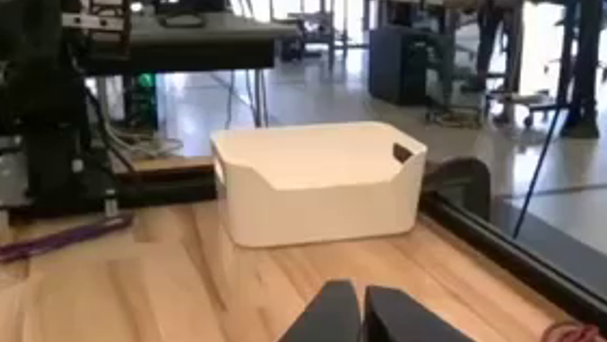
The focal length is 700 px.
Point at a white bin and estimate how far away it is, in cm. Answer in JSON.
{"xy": [312, 204], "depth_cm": 63.9}
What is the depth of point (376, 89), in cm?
507.1
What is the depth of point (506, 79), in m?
4.578
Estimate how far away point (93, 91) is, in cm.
76.0
